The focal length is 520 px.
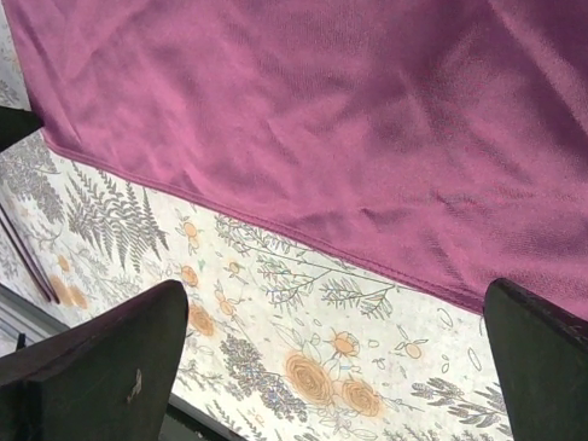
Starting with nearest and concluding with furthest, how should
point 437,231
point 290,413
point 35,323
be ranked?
point 437,231 → point 290,413 → point 35,323

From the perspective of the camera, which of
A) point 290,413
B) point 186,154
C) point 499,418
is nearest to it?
point 499,418

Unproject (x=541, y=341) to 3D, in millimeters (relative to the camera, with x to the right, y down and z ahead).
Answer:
(51, 25, 103)

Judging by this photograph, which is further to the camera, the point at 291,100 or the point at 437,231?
the point at 291,100

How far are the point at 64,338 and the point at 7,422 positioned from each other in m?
0.03

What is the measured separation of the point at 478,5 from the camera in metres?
0.18

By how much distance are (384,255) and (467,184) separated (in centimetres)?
6.2

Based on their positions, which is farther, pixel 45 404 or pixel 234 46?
pixel 234 46

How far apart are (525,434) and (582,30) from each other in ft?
0.41

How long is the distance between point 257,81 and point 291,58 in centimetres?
2.7

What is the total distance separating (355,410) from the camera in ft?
1.06

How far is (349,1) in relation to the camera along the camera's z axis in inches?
8.29

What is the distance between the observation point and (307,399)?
355mm

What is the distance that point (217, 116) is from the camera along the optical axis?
0.963 feet

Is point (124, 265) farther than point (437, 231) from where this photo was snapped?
Yes

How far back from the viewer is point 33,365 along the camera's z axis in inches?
3.47

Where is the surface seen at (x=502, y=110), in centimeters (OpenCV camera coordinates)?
(7.7, -4.1, 18.7)

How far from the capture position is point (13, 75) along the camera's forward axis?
17.37 inches

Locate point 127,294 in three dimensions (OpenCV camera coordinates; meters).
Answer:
(-0.146, 0.065, 0.476)

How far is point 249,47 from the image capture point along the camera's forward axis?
257 millimetres

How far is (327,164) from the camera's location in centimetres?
25.4

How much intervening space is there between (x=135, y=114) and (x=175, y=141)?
0.04m

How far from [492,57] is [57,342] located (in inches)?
6.41
